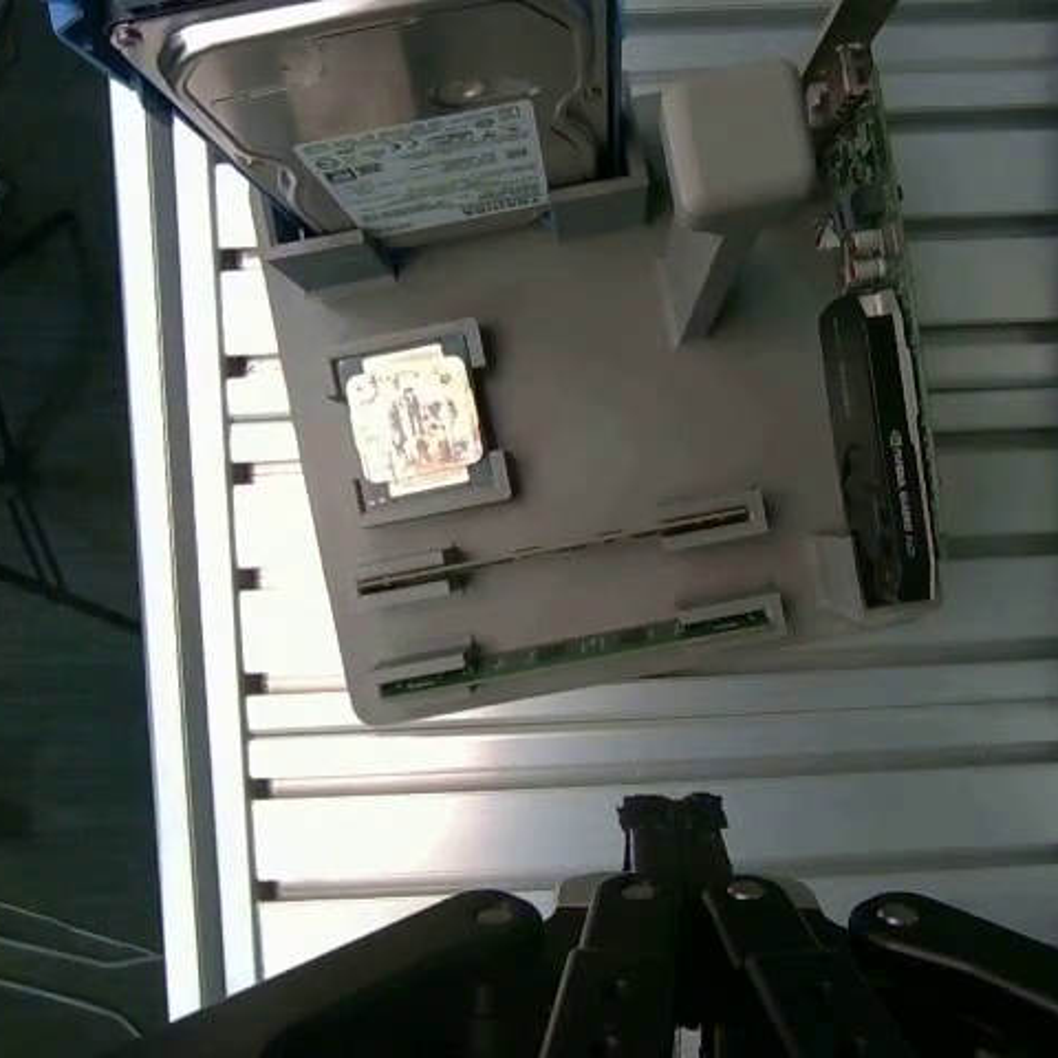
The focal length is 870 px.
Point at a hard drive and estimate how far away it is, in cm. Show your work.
Pixel: (413, 122)
Edges: (190, 122), (616, 122)
Apparent span = 616 - 190 = 426 px
Actual span ~ 11.3 cm
Depth = focal length * actual span / apparent span = 870 * 11.3 / 426 = 23.1 cm
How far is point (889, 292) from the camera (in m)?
0.244
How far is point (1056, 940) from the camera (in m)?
0.327
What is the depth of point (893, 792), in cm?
32.5
